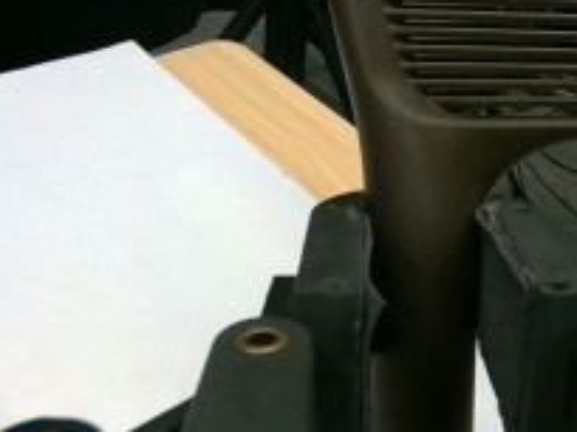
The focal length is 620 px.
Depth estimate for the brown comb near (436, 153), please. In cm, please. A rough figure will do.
about 9 centimetres

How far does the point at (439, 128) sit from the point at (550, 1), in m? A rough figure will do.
about 0.03 metres

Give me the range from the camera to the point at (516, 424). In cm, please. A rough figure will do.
about 8 centimetres

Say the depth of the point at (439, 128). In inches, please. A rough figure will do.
about 4 inches

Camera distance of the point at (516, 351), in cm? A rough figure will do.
about 7 centimetres

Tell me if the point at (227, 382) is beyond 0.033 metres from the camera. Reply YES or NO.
YES

